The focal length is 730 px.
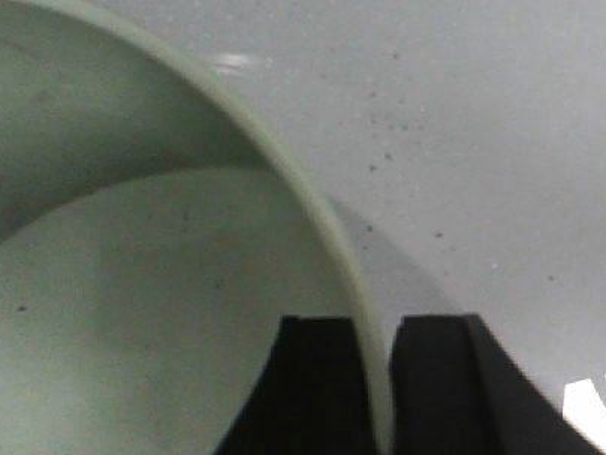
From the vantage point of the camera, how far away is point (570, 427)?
0.085 meters

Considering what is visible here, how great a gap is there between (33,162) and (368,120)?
0.068 m

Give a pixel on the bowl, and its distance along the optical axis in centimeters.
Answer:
(105, 328), 15.8 centimeters

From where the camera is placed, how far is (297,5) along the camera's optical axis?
0.157m

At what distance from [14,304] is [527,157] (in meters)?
0.110

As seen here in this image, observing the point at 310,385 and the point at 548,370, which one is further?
the point at 548,370

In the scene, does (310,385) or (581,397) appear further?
(581,397)

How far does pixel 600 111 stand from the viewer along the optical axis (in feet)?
0.480

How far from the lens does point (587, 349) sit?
152mm

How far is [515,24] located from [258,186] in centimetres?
6.3

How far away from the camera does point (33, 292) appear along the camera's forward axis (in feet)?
0.522

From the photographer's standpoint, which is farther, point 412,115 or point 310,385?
point 412,115

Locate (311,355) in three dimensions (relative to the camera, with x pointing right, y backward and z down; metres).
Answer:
(0.001, -0.101, 0.017)

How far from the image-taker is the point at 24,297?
0.159 metres

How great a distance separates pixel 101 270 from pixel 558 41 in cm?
10.6

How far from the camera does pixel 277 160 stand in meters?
0.159

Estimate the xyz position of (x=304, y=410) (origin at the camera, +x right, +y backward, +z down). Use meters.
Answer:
(0.000, -0.090, 0.022)

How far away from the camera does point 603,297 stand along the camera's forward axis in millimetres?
150
